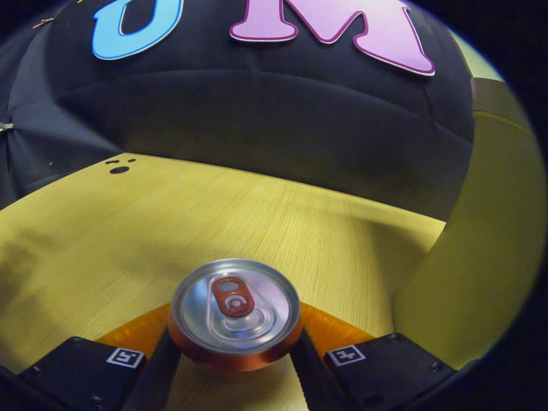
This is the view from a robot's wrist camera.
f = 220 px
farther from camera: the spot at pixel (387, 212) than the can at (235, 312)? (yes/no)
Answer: yes
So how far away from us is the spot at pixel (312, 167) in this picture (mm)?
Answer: 441 millimetres
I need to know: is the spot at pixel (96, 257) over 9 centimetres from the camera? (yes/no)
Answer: yes
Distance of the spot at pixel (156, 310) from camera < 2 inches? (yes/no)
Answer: no
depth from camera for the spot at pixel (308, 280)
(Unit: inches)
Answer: 9.3 inches
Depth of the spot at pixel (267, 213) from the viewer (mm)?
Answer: 355 millimetres
